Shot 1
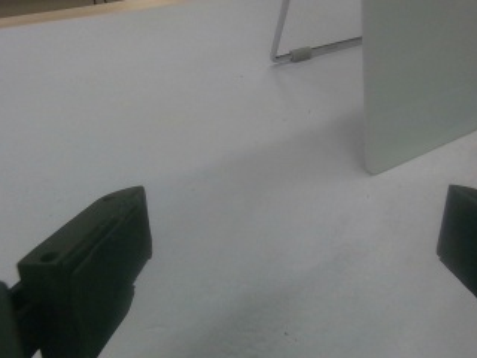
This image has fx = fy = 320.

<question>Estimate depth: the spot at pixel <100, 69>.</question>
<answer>28.1 cm</answer>
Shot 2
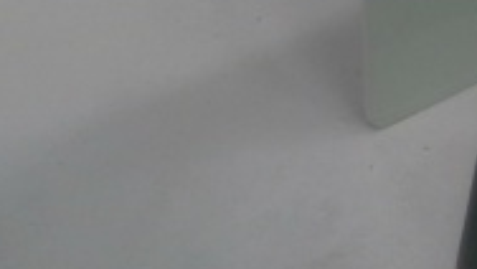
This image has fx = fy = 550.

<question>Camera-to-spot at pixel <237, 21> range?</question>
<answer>22.9 cm</answer>
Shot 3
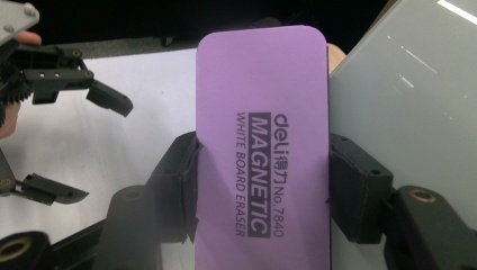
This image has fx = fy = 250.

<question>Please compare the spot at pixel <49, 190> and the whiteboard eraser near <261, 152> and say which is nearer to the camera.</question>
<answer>The whiteboard eraser near <261, 152></answer>
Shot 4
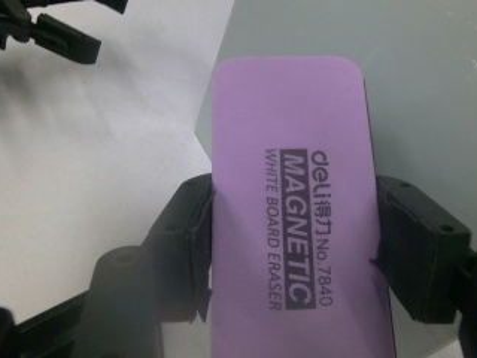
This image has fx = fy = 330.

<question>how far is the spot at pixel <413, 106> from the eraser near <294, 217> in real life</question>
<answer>7.5 cm</answer>
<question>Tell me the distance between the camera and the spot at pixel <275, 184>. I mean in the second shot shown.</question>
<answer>17.3 cm</answer>
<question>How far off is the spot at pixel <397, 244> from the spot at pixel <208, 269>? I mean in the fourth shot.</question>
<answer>4.6 cm</answer>
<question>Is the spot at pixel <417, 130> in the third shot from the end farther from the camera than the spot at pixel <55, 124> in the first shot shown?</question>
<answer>No</answer>
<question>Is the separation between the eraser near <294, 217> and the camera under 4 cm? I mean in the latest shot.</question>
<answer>No</answer>
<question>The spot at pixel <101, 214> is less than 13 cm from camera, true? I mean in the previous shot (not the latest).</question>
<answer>No</answer>
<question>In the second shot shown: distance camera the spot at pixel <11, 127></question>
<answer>17.7 cm</answer>
